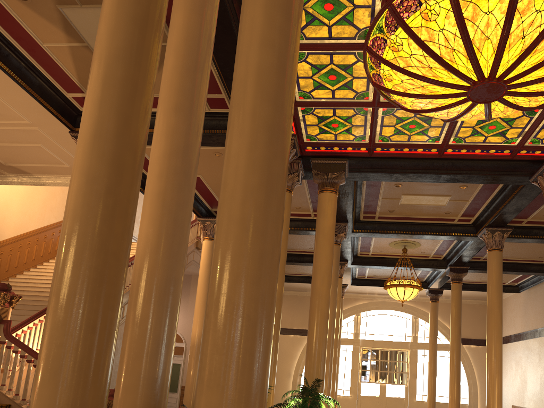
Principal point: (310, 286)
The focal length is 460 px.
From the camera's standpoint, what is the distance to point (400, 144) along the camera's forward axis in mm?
8046

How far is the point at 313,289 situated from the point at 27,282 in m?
8.95

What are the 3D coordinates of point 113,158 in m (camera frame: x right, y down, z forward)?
(-1.03, -0.67, 2.42)

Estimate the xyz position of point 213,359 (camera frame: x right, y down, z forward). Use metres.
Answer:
(-0.44, 0.34, 2.15)

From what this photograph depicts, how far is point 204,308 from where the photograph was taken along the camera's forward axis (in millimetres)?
11568

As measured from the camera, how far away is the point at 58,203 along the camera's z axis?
1480 centimetres

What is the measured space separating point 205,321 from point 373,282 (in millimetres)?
17617

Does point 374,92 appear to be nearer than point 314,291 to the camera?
Yes

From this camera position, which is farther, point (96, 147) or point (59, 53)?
point (59, 53)

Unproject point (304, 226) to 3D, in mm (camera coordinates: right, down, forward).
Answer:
(-122, -1622, 12433)

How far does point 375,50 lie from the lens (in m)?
5.54

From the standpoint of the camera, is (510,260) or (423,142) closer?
(423,142)

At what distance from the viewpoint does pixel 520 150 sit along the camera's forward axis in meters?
7.89

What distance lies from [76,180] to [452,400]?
1404 cm

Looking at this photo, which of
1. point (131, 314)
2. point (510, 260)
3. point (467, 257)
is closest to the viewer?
point (131, 314)

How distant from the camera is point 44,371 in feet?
7.24

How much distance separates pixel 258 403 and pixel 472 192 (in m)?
8.99

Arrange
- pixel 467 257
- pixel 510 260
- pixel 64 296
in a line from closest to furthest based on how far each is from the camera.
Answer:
pixel 64 296 → pixel 467 257 → pixel 510 260

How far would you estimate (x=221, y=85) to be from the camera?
671 centimetres

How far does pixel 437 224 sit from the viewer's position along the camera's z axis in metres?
12.0

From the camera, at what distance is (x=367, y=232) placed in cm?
1229

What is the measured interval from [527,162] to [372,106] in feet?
11.0

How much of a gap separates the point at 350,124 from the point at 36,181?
796 centimetres
